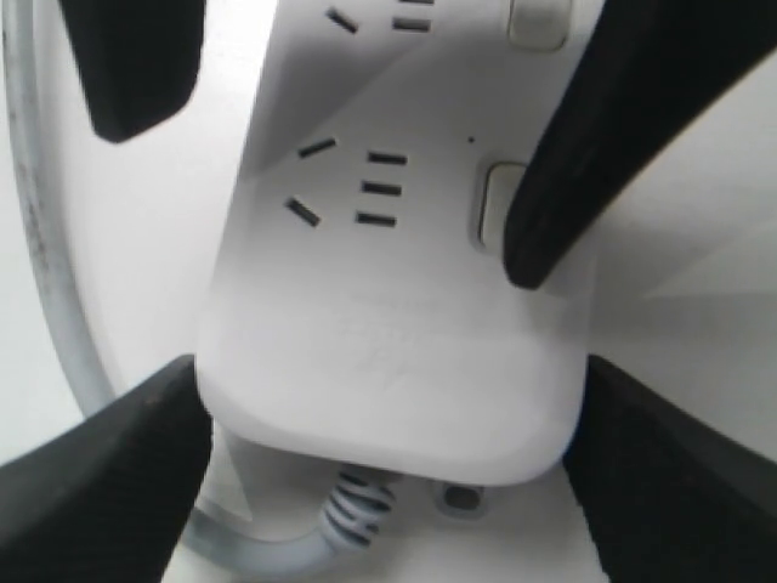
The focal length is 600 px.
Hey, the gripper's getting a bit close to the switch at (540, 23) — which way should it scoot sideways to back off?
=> Left.
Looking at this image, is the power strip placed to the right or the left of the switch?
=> Left.
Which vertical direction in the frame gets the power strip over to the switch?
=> Up.
